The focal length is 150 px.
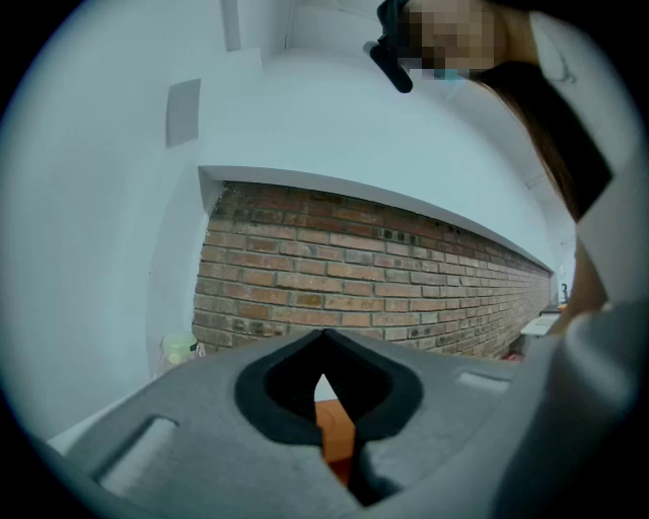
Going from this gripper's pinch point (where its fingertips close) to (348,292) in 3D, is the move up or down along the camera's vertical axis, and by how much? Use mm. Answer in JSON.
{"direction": "down", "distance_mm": 79}

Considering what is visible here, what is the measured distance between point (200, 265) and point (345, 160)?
0.644 metres

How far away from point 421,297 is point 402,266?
0.172 m

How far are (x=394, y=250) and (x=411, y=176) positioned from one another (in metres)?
0.316

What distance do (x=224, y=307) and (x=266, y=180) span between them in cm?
47.3

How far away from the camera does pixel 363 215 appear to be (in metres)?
0.624

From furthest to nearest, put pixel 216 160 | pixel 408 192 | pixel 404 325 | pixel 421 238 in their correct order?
1. pixel 421 238
2. pixel 404 325
3. pixel 408 192
4. pixel 216 160

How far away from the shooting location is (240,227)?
20.75 inches

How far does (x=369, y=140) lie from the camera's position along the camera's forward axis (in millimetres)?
530

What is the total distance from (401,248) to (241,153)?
0.715m

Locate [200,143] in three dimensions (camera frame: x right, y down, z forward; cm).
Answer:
(-42.3, -38.8, 36.6)

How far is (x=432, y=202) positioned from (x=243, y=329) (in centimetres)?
86.2

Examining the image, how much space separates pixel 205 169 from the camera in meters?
0.414

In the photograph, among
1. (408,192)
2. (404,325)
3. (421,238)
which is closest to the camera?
(408,192)

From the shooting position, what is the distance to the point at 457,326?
612mm

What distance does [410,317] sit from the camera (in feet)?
1.880

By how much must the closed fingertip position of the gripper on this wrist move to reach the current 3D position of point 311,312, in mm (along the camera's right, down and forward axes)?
(-50, 143, 404)

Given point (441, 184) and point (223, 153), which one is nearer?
point (223, 153)

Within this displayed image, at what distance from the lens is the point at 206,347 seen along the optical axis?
42.0 centimetres

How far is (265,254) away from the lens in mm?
525

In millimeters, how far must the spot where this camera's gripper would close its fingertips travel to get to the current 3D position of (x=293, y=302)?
428

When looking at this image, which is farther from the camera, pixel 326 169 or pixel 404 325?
pixel 404 325

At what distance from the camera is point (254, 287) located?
19.55 inches

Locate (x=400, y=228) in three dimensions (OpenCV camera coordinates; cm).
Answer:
(34.4, -12.6, 64.6)

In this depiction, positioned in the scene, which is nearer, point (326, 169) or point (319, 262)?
point (326, 169)

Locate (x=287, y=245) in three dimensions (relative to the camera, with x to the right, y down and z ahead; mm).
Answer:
(-132, -39, 545)

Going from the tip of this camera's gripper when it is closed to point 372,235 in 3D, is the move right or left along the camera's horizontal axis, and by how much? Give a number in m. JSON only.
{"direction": "right", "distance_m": 0.193}
